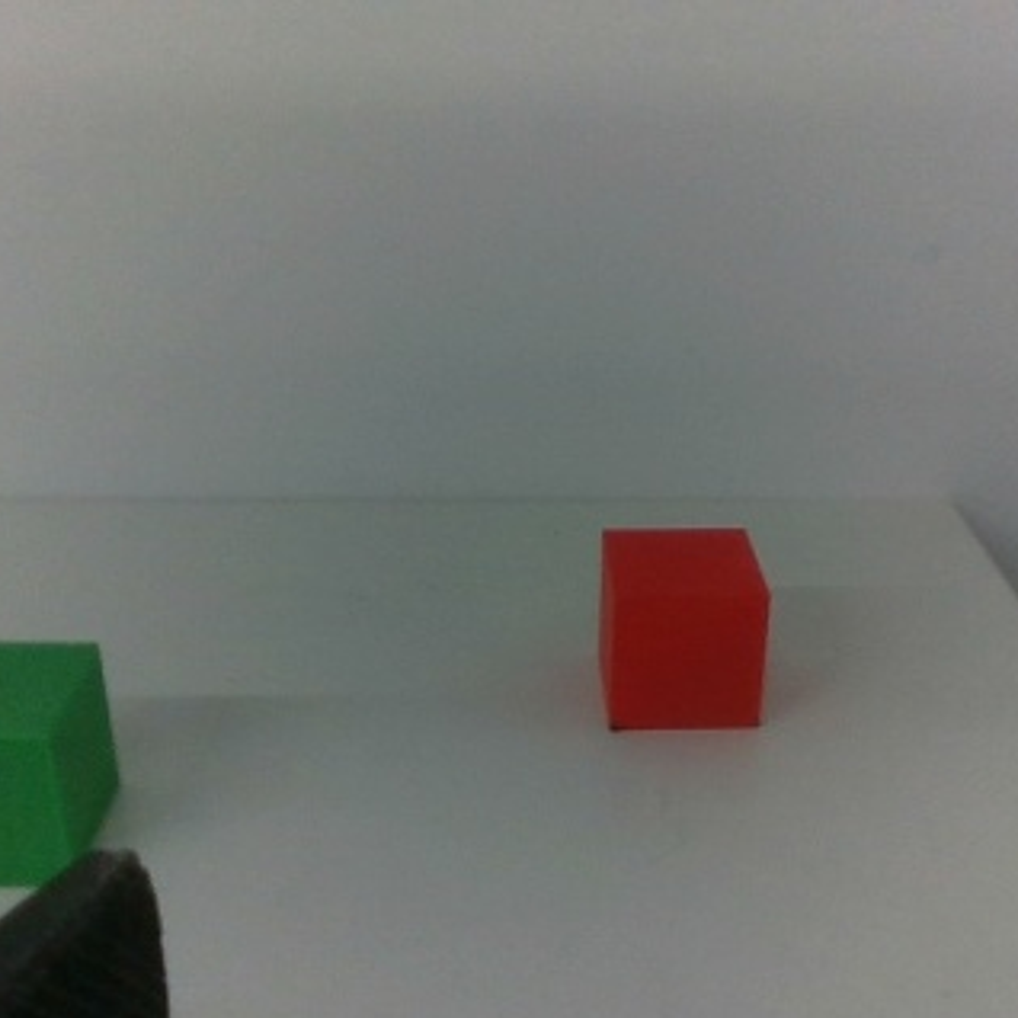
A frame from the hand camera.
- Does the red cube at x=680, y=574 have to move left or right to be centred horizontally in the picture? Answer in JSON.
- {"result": "left"}
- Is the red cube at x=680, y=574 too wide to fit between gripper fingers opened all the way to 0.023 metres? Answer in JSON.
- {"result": true}
